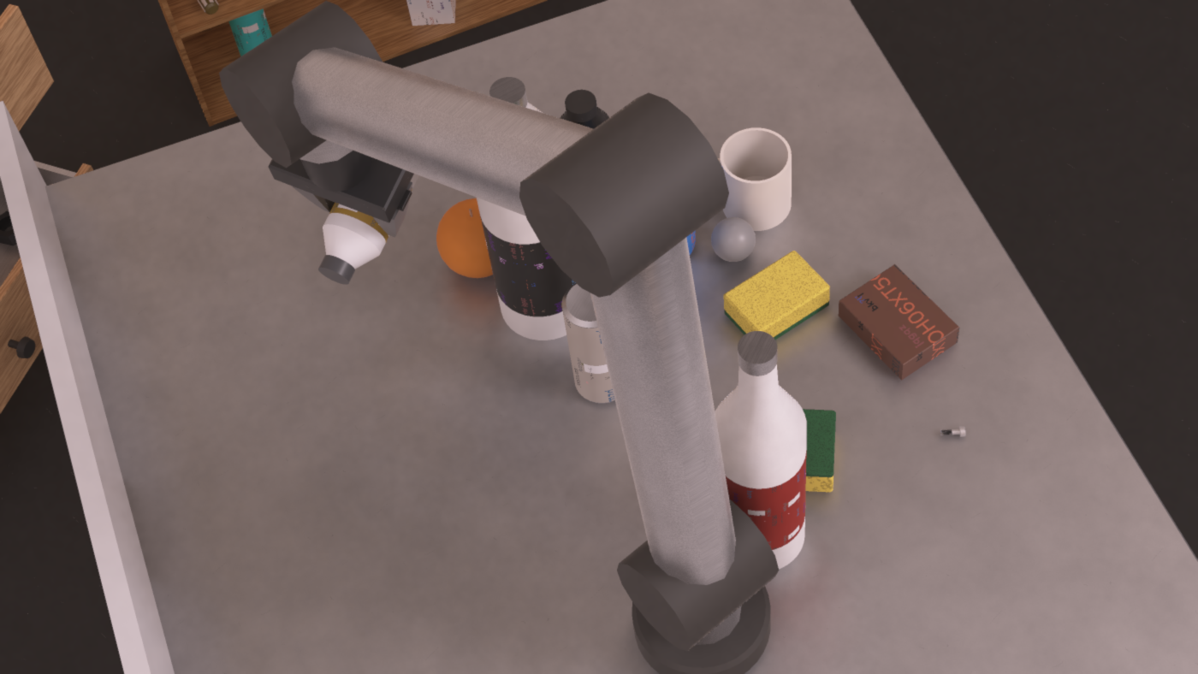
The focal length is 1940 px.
Input: Estimate how far the mug seen at 757,177 lies from the sponge seen at 777,297 in the physical scene.
Output: 0.17 metres
Input: Does the sponge seen at 777,297 or the bottle seen at 765,448 sit farther from the camera?
Output: the sponge
Input: How far away does pixel 999,555 sit from the point where this was shot?
Output: 1.68 metres
Input: Tell me how far into the scene the mug seen at 757,177 sits, measured from the camera.
Output: 1.93 metres
Input: Find the distance between pixel 669,598 and the camera.
Output: 1.52 metres
Input: What's the 3D distance the bottle seen at 765,448 to the box seen at 898,322?
Output: 0.32 metres
Input: The box seen at 898,322 vs pixel 683,487: is the first one nearer the camera? (Y/N)
Output: N
Input: Between pixel 669,598 and pixel 595,321, how far is it?
Output: 0.28 metres
